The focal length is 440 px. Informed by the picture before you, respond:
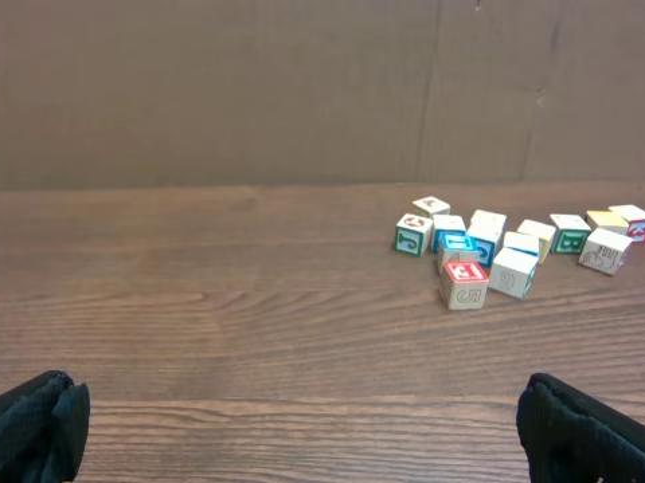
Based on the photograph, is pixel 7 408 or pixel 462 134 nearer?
pixel 7 408

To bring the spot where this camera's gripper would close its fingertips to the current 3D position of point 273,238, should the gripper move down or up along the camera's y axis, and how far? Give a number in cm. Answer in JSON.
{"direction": "up", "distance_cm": 3.8}

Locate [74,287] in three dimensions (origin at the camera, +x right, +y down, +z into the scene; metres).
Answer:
(-0.235, 0.044, 0.396)

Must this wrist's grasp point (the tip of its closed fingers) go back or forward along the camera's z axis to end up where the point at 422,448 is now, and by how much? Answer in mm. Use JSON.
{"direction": "forward", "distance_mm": 169}

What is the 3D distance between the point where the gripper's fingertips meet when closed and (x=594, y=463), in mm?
57

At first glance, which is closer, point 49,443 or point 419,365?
point 49,443

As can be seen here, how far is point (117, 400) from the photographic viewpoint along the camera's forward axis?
0.287m

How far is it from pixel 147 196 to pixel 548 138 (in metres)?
0.545

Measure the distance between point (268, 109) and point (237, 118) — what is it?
0.141 ft

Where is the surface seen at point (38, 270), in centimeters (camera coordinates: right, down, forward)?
(-29.0, 2.9, 42.2)

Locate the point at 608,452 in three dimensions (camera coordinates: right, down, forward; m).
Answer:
(0.045, 0.033, 0.072)

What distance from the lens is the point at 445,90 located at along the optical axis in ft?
1.848

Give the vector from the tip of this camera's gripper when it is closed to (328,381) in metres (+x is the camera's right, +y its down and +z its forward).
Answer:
(0.012, 0.064, 0.211)

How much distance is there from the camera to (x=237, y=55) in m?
0.529

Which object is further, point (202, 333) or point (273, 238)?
point (273, 238)

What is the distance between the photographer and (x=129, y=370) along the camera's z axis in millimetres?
310

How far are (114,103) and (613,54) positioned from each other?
0.626 m

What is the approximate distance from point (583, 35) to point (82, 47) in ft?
1.991

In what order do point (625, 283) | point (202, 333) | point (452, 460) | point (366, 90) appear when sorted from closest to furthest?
1. point (452, 460)
2. point (202, 333)
3. point (625, 283)
4. point (366, 90)

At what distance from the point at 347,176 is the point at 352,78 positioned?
0.432 ft

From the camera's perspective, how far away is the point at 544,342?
0.344 metres

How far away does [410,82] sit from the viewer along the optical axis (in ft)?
1.823

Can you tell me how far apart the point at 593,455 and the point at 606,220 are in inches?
17.79

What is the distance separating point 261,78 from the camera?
0.544 meters

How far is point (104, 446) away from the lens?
257 millimetres

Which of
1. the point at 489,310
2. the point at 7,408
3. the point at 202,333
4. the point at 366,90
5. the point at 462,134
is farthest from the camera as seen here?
the point at 462,134

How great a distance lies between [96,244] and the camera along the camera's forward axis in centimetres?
46.5
